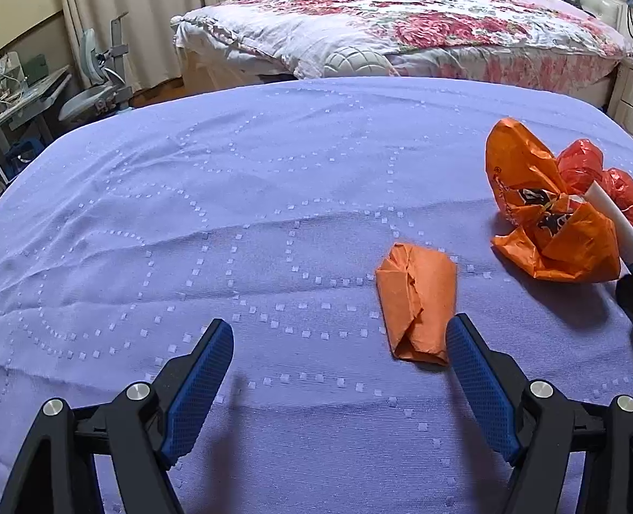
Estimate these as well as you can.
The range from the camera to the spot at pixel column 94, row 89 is 152.5cm.
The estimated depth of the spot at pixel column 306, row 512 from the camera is 9.0cm.
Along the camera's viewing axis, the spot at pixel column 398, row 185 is 19.4cm out.
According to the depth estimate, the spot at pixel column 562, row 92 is 74.5cm from the camera.
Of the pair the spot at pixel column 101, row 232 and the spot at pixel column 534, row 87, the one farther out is the spot at pixel column 534, row 87.
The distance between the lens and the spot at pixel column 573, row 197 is 10.8cm.
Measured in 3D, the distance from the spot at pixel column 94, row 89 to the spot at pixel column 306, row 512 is 228.0cm.
